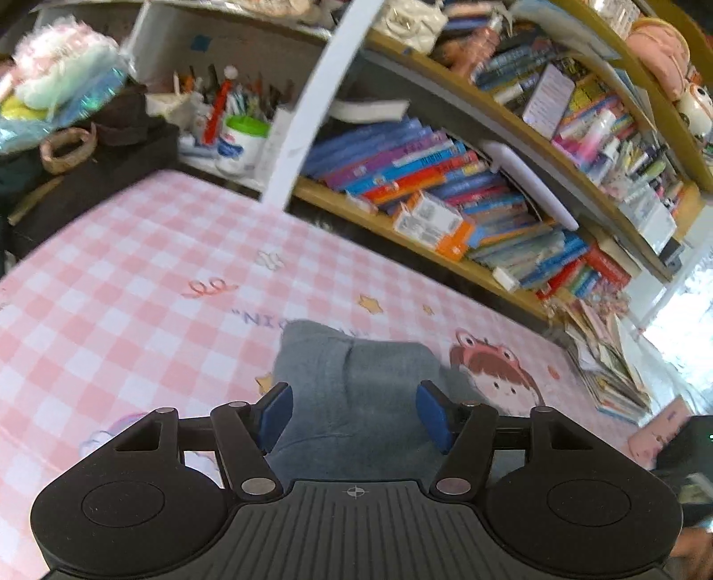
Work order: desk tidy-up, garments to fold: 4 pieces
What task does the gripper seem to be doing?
It seems to be handling or folding a piece of cloth on a table.
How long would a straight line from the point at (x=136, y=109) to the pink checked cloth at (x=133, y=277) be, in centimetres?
Roughly 27.1 cm.
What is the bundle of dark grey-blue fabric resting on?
The pink checked tablecloth
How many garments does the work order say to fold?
The work order says to fold 4 pieces.
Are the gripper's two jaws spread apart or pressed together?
The two jaws are spread apart.
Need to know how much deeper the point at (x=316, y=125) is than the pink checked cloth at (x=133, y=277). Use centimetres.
Roughly 16.3 cm.
